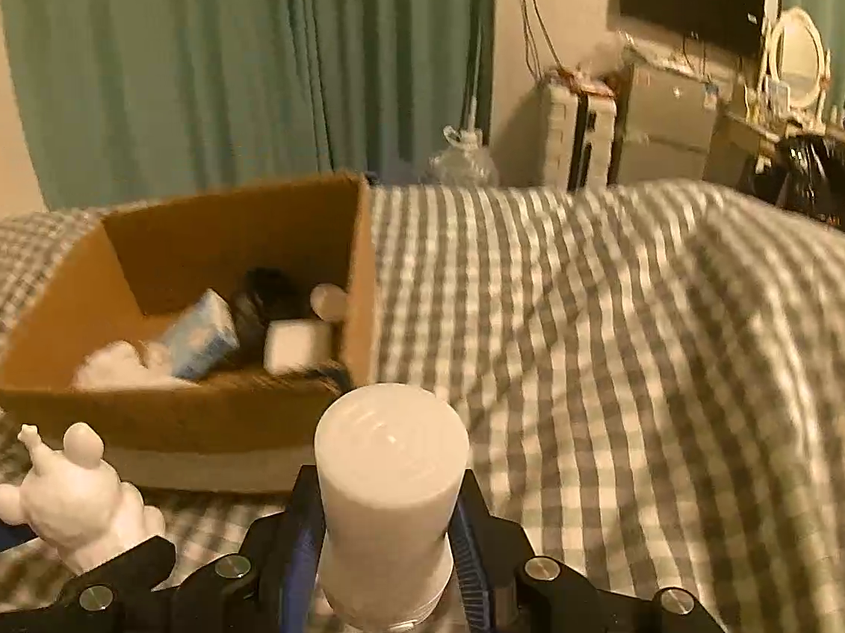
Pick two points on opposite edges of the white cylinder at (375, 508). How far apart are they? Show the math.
Physical size ≈ 2.8 cm
Edge pixels: (323, 508), (452, 508)
Size in pixels = 452 − 323 = 129 px
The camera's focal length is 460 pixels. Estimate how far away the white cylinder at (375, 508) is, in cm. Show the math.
Distance = focal length × physical size ÷ size in pixels = 460 × 2.8 ÷ 129 = 10.0 cm
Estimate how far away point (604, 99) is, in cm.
139.8
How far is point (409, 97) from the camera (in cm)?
198.7
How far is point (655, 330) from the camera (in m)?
0.247
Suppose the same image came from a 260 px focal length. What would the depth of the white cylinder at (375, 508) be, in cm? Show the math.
Distance = focal length × physical size ÷ size in pixels = 260 × 2.8 ÷ 129 = 5.6 cm
